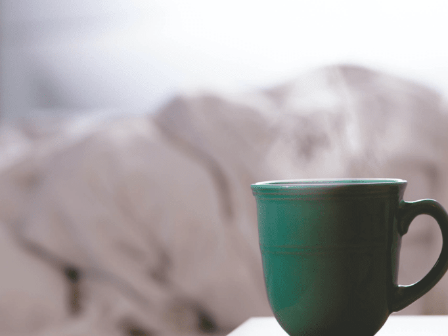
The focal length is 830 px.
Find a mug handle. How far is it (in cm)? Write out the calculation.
Position in the image: (443, 256)
Endpoints: (414, 302), (433, 200)
Apparent size = √((433 − 414)² + (302 − 200)²) = 104 px
Physical size ≈ 6.3 cm
Distance = focal length × physical size ÷ apparent size = 830 × 6.3 ÷ 104 = 50.3 cm
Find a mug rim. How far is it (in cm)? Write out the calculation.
Position in the image: (328, 186)
Endpoints: (250, 186), (406, 182)
Apparent size = √((406 − 250)² + (186 − 182)²) = 156 px
Physical size ≈ 9.3 cm
Distance = focal length × physical size ÷ apparent size = 830 × 9.3 ÷ 156 = 49.5 cm
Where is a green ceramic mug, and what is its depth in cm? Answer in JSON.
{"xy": [339, 254], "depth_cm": 48.7}
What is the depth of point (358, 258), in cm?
48.8
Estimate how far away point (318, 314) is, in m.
0.491
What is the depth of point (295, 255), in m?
0.495
